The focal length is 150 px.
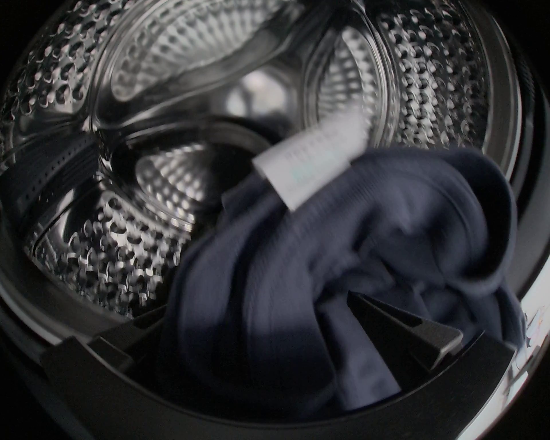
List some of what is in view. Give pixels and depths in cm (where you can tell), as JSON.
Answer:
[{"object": "drum", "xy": [143, 253], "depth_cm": 17.0}, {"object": "white label", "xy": [310, 167]}]

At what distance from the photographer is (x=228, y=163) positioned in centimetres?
19.6

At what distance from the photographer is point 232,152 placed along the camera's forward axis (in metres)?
0.186

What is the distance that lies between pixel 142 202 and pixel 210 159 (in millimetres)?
144

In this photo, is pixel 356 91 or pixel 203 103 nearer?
pixel 203 103

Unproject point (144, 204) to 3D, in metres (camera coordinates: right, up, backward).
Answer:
(-0.221, 0.024, -0.200)

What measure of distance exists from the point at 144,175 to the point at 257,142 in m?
0.183

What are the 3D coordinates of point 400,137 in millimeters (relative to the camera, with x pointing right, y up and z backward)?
(230, 149, -200)

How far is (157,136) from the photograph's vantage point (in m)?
0.148

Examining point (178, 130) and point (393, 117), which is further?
point (393, 117)

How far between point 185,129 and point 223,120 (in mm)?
51

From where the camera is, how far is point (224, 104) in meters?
0.144

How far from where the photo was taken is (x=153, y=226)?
0.205 metres

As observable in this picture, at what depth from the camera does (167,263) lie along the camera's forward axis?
194mm

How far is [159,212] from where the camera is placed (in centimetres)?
21.8

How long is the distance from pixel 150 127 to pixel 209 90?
3.57 inches

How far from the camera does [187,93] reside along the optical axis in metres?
0.123
